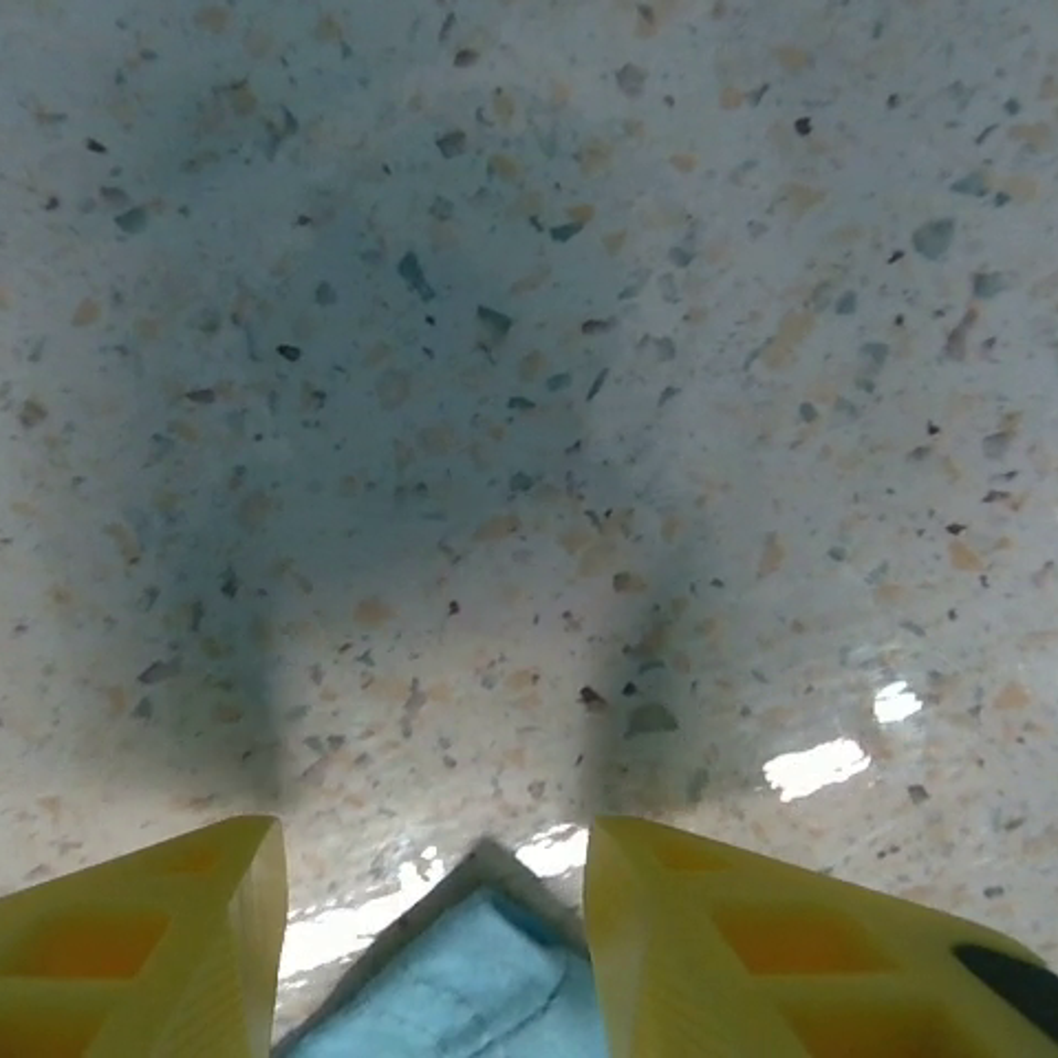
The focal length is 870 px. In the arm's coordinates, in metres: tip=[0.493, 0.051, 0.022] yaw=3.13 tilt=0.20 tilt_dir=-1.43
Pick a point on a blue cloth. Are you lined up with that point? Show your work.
Blue cloth: pixel (486, 986)
Spot straight below the gripper: (436, 822)
Offset right in the image ≈ 0.005 m
Offset up in the image ≈ -0.023 m
Image right, in the arm's axes = (cos(yaw), sin(yaw)) = (cos(3.13), sin(3.13)) = (-1.000, 0.012)
Image up, in the arm's axes = (-sin(yaw), cos(yaw)) = (-0.012, -1.000)
Move = offset right × image right + offset up × image up = 0.005 × (-1.000, 0.012) + (-0.023) × (-0.012, -1.000) = (-0.005, 0.023) m
Target = tip + move = (0.493, 0.051) + (-0.005, 0.023) = (0.488, 0.074) m
Length of the move = √((-0.005)² + 0.023²) = 0.024 m
Lined up (within 0.02 m)? 0.024 ≥ 0.02, so no
